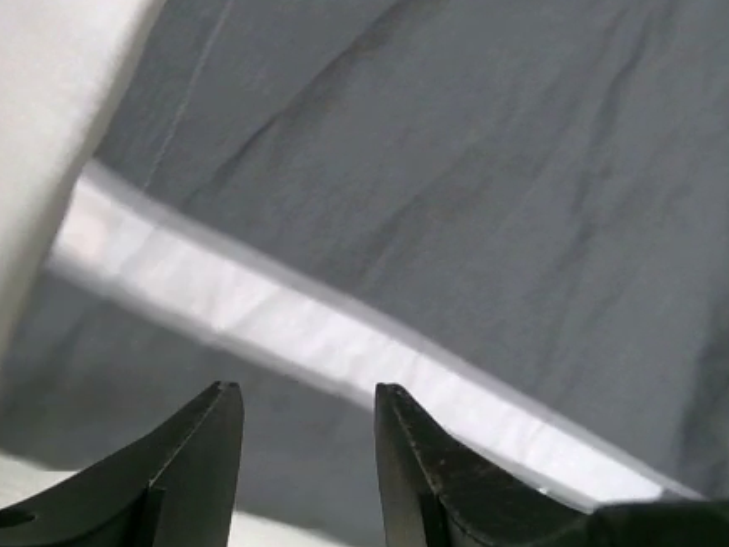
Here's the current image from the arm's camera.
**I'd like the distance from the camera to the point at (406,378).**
roughly 28.0 centimeters

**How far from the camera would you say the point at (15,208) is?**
roughly 19.7 centimeters

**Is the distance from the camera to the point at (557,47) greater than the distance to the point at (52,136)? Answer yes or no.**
yes

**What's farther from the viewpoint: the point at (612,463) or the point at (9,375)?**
the point at (612,463)

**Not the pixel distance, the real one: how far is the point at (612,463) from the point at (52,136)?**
roughly 32.7 centimeters

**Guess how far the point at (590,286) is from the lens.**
roughly 34.1 centimeters

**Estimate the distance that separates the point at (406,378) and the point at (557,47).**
roughly 16.5 centimeters

